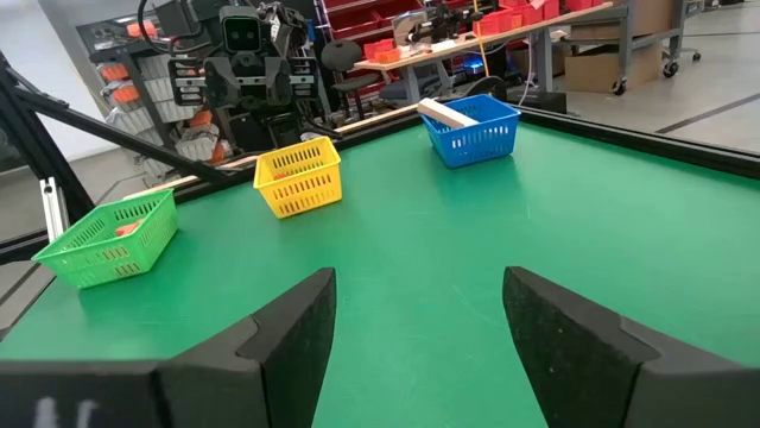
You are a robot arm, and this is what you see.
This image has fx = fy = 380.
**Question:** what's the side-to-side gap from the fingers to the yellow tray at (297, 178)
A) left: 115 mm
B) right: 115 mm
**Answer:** A) left: 115 mm

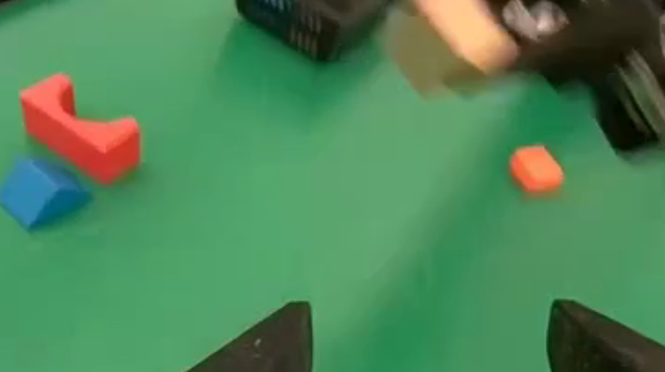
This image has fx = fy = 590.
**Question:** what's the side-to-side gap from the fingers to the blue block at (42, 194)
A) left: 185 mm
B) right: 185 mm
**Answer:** A) left: 185 mm

